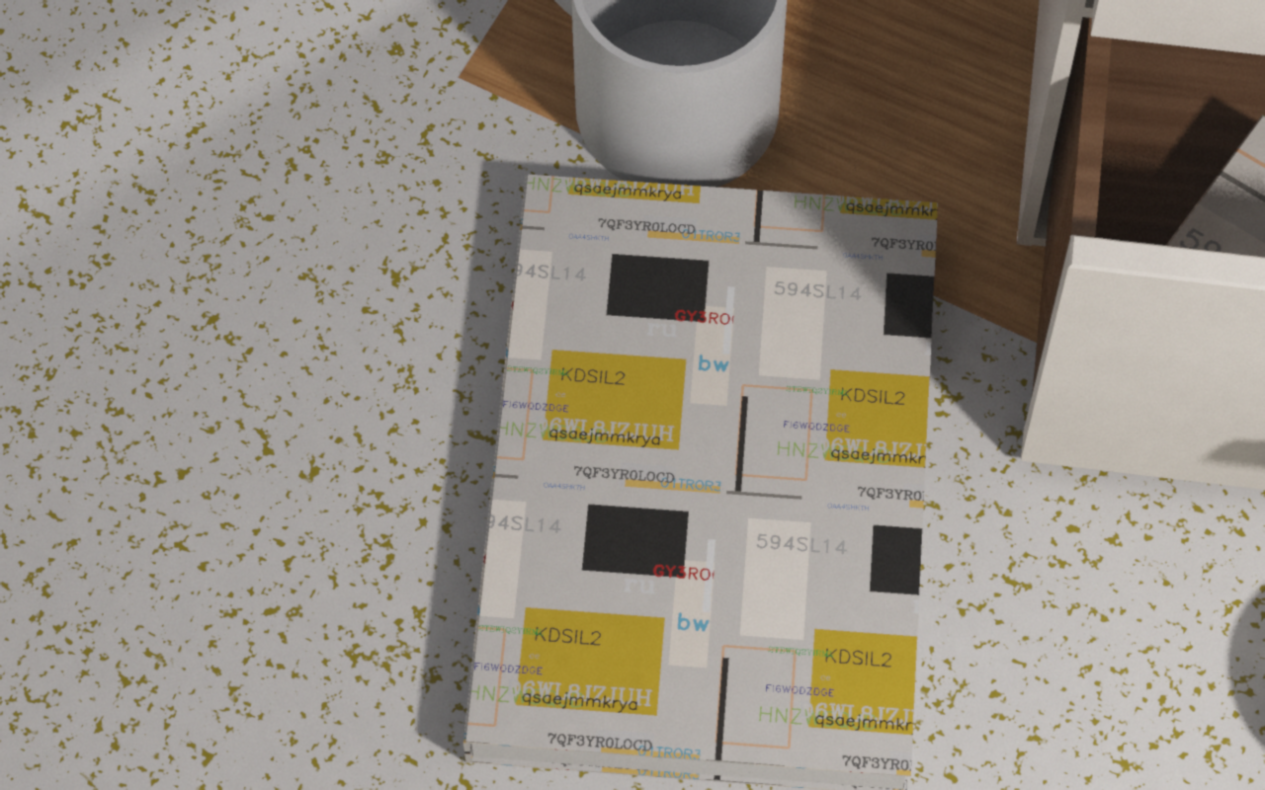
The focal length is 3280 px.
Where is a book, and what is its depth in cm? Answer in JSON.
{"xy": [708, 487], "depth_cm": 116.8}
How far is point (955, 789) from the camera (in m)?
1.141
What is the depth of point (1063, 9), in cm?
110.4
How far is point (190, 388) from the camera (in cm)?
121.0
